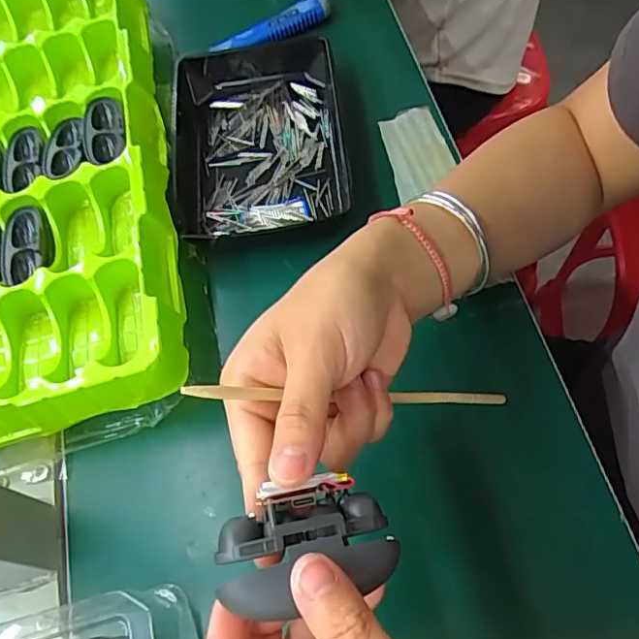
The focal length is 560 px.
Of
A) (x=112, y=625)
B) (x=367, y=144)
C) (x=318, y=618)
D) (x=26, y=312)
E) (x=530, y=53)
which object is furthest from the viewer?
(x=530, y=53)

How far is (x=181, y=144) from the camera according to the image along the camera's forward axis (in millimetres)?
470

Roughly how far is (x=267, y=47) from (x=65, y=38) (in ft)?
0.50

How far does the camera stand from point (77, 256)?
1.279 ft

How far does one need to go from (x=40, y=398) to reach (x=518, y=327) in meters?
0.28

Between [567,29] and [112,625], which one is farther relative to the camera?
[567,29]

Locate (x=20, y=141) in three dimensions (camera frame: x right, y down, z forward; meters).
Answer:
(-0.211, -0.123, 0.438)

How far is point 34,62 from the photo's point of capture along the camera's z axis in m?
0.48

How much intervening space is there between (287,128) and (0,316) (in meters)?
0.24

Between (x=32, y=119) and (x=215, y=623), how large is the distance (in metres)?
0.38

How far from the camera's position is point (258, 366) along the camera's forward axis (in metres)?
0.23

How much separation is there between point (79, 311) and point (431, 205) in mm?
225

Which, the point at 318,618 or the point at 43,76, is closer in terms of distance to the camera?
the point at 318,618

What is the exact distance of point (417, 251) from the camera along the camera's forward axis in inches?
10.82

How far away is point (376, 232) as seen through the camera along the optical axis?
0.876ft

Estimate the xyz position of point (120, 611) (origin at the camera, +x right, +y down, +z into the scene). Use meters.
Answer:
(-0.095, 0.140, 0.261)

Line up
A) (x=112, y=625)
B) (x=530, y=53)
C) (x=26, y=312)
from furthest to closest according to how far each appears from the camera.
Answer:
(x=530, y=53), (x=26, y=312), (x=112, y=625)

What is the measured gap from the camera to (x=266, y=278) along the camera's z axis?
406mm

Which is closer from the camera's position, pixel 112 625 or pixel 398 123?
pixel 112 625

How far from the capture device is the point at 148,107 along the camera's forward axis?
1.415 ft

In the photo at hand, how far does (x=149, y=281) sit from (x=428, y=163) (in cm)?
21.6

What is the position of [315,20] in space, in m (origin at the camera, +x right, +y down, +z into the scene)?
(-0.001, -0.247, 0.512)

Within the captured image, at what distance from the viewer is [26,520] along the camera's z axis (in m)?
0.29
